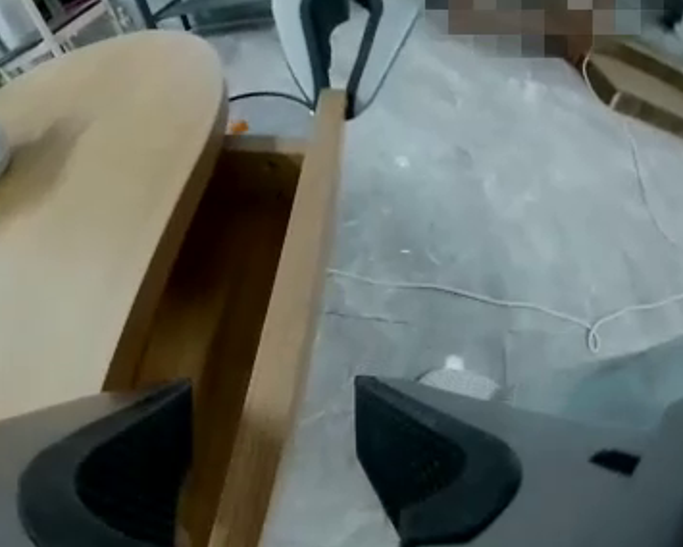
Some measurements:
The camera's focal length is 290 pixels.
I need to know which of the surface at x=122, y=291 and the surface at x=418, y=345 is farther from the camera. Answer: The surface at x=418, y=345.
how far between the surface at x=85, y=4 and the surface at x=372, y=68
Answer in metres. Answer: 1.230 m.
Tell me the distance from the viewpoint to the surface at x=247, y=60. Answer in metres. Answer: 0.955 m.
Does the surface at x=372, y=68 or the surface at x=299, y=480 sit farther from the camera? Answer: The surface at x=299, y=480.
